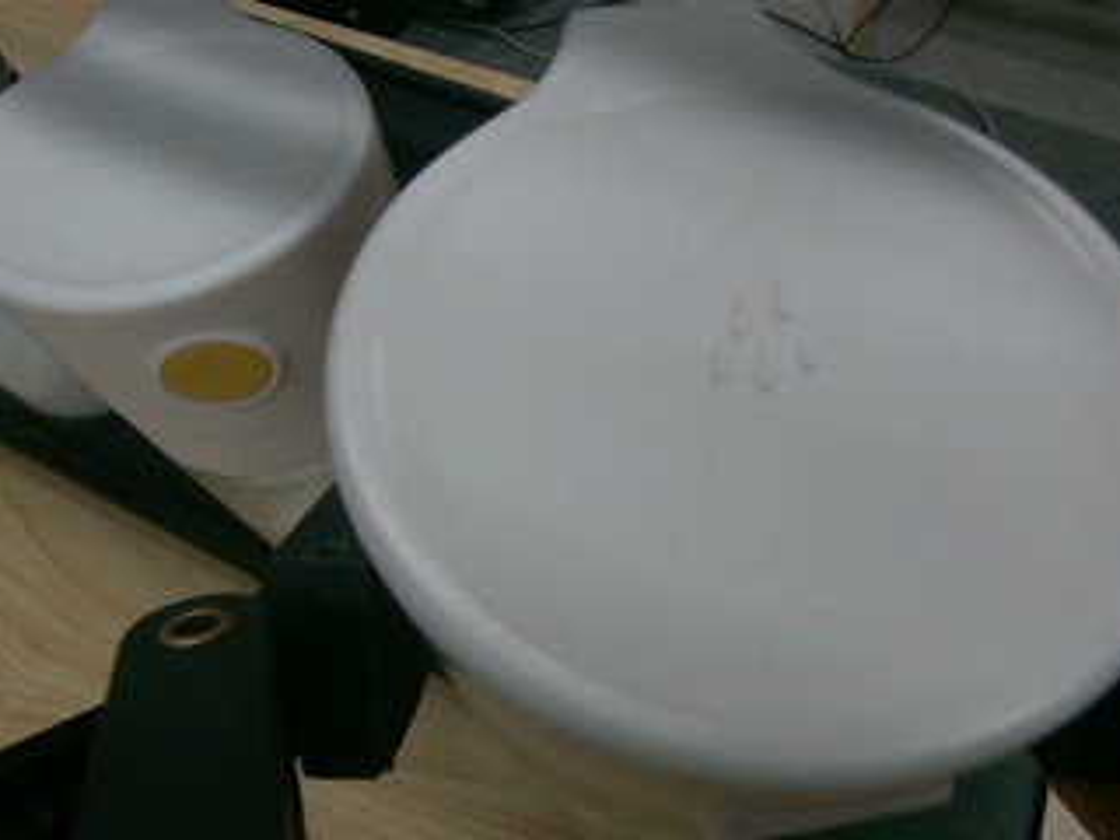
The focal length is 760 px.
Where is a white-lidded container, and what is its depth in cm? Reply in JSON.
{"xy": [166, 190], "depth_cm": 10.4}
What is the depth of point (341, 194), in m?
0.10
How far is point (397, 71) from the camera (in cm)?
31.8
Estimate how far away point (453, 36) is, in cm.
142.4
